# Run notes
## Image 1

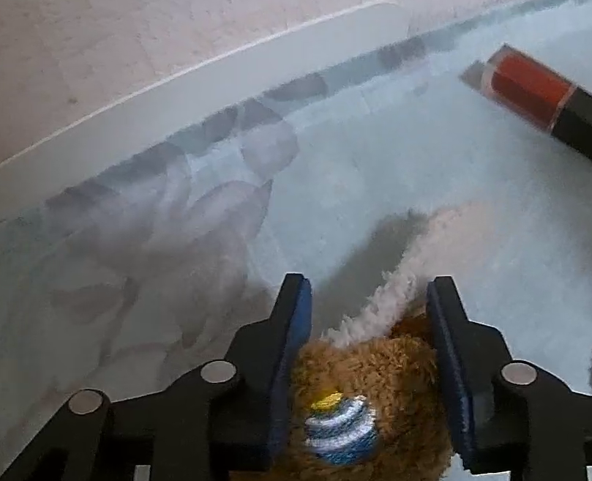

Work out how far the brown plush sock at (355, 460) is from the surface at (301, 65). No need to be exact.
Around 17 cm.
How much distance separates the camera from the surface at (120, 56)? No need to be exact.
Around 15 cm.
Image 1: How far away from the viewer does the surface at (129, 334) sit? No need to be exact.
Around 16 cm.
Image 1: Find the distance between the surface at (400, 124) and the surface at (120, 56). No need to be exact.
Around 13 cm.
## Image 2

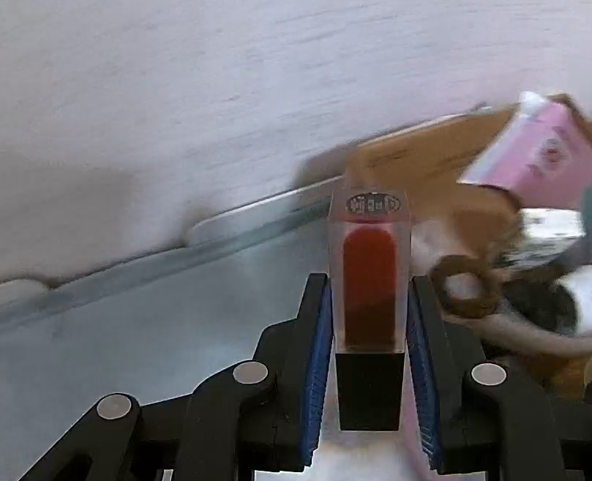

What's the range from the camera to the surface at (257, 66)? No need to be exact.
Around 23 cm.
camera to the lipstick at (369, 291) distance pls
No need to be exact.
Around 11 cm.
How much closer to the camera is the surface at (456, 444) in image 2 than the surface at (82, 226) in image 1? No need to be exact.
12 cm.
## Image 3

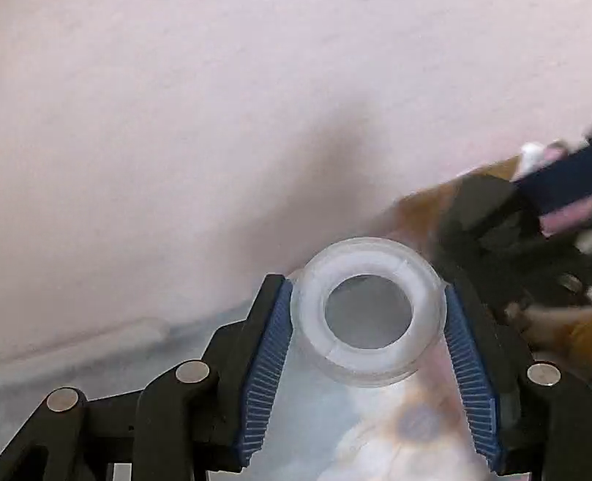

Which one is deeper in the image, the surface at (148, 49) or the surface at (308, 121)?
The surface at (308, 121).
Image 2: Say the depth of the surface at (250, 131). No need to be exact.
Around 27 cm.
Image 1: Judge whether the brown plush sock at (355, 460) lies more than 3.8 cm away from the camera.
Yes.
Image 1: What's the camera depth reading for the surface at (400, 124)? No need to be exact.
Around 20 cm.
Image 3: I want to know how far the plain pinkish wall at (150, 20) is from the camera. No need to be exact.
Around 22 cm.
